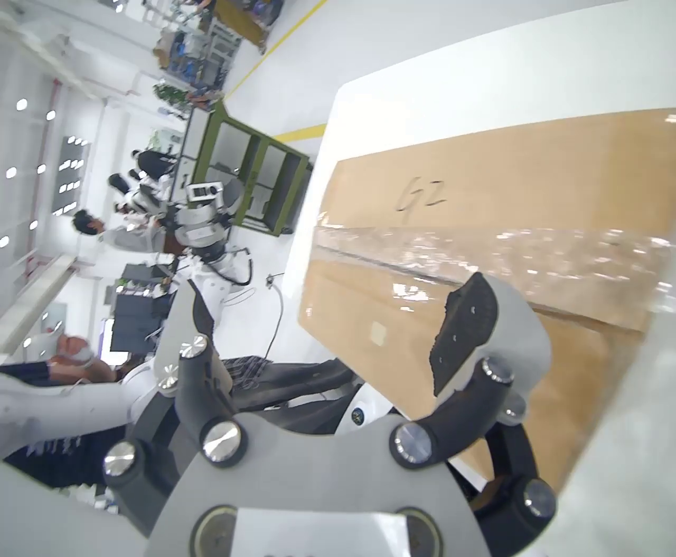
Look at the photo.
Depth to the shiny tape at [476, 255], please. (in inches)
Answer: 6.9 in
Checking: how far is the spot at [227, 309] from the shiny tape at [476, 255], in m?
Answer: 3.022 m
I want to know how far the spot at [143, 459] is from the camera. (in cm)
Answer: 6.1 cm
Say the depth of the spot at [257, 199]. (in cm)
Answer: 206.1 cm
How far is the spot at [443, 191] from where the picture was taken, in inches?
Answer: 8.1 in
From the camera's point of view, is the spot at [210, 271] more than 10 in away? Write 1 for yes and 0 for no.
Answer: 1
